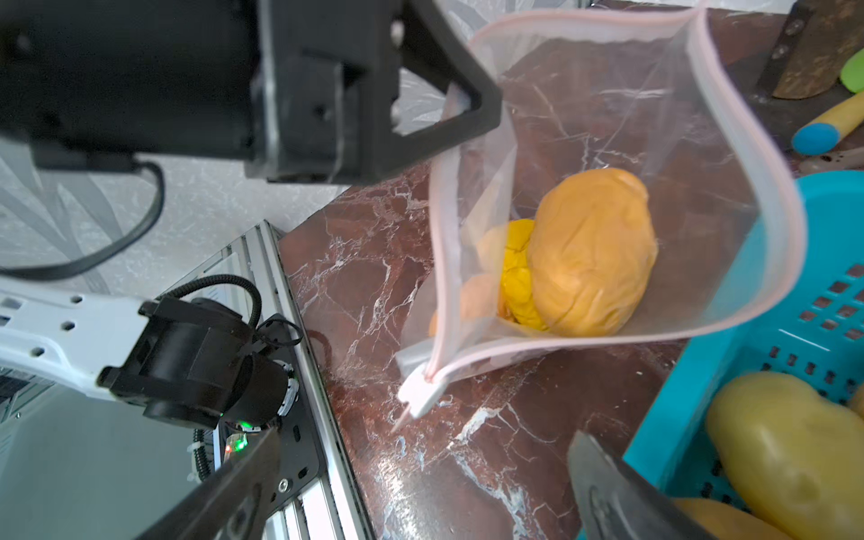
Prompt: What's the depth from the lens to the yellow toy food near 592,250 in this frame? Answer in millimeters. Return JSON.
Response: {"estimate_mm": 152}

